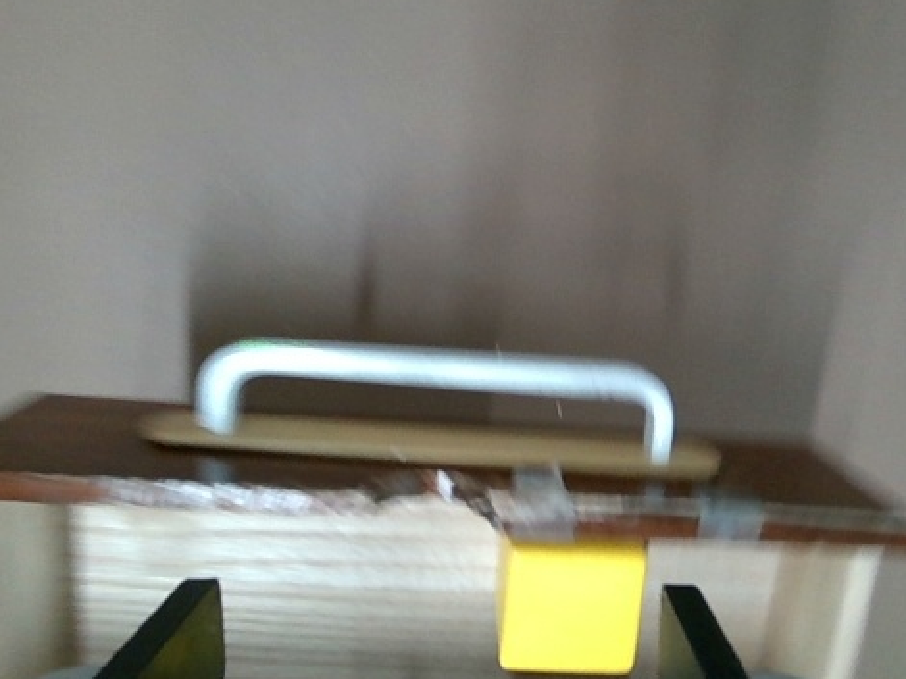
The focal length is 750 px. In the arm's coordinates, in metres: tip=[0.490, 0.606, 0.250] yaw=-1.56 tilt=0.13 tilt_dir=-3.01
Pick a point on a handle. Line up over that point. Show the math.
Handle: at (433, 376)
Where the gripper would land: (466, 326)
Error right in the picture ~ -0.010 m
Error up in the picture ~ 0.014 m (as if seen from straight overhead; perspective puts the point's pixel below the landing spot)
Picture right, in the arm's axes = (cos(yaw), sin(yaw)) = (cos(-1.56), sin(-1.56)) = (0.011, -1.000)
Picture up, in the arm's axes = (-sin(yaw), cos(yaw)) = (1.000, 0.011)
Move = error right * picture right + error up * picture up = -0.010 * (0.011, -1.000) + 0.014 * (1.000, 0.011) = (0.014, 0.010) m
New position = tip + move = (0.490, 0.606) + (0.014, 0.010) = (0.504, 0.616) m
Length of the move = sqrt(0.014**2 + 0.010**2) = 0.017 m
Lined up already (within 0.02 m)? 0.017 < 0.02, so yes
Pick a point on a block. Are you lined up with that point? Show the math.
Block: at (574, 603)
Where the gripper would land: (466, 326)
Error right in the picture ~ 0.042 m
Error up in the picture ~ -0.070 m
Picture right, in the arm's axes = (cos(yaw), sin(yaw)) = (cos(-1.56), sin(-1.56)) = (0.011, -1.000)
Picture up, in the arm's axes = (-sin(yaw), cos(yaw)) = (1.000, 0.011)
Move = error right * picture right + error up * picture up = 0.042 * (0.011, -1.000) + (-0.070) * (1.000, 0.011) = (-0.070, -0.043) m
New position = tip + move = (0.490, 0.606) + (-0.070, -0.043) = (0.420, 0.563) m
Length of the move = sqrt((-0.070)**2 + (-0.043)**2) = 0.082 m
Lined up (within 0.02 m)? 0.082 >= 0.02, so no
